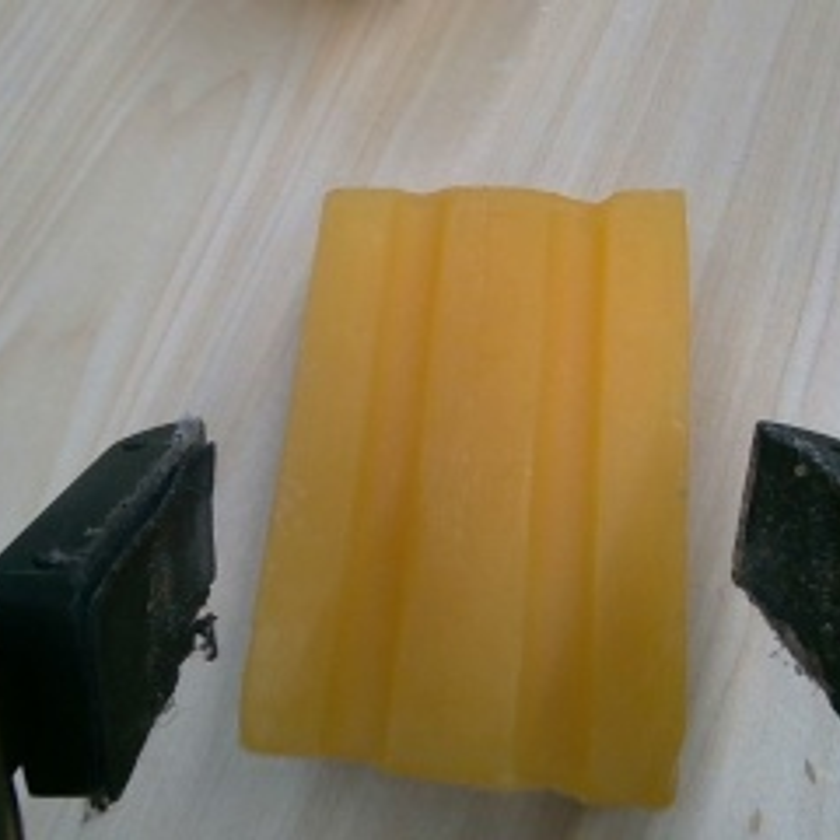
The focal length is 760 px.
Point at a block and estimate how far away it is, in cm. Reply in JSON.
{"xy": [481, 491], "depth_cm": 12.8}
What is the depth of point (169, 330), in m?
0.184
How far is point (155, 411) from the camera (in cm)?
17.8
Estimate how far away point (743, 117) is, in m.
0.180
